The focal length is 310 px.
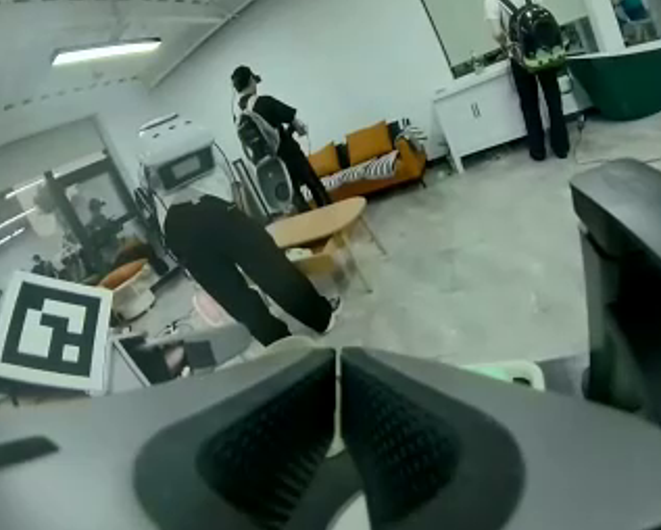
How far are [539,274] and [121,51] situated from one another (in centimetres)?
367.8

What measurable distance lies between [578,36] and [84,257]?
6462 mm

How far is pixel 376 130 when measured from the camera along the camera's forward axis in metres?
3.194

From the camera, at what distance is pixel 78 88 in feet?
10.144

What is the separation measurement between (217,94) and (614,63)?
458.6 cm

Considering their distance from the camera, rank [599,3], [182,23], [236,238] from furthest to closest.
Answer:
[182,23] > [599,3] > [236,238]

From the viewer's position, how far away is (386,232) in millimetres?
2520

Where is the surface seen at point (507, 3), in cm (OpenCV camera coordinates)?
(125.2, -173.7, 150.7)

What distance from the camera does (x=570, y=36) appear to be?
86.69 inches

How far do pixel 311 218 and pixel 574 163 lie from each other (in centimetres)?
202.1

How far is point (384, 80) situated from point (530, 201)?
2.188m

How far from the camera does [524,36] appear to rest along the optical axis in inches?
59.55

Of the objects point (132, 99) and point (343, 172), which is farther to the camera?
point (132, 99)

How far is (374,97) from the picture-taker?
10.596ft

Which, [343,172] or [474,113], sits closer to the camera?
[474,113]

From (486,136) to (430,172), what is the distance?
79.3cm

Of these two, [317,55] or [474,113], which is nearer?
[474,113]

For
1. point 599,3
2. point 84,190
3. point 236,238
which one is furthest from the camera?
point 84,190

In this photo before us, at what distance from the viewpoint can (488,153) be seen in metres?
2.906

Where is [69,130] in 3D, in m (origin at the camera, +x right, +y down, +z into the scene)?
(-3.551, -1.628, 3.255)

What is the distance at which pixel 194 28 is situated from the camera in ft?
10.399

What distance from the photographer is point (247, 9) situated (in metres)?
3.003

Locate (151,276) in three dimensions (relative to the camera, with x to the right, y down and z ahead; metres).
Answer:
(-2.474, 0.235, 4.088)
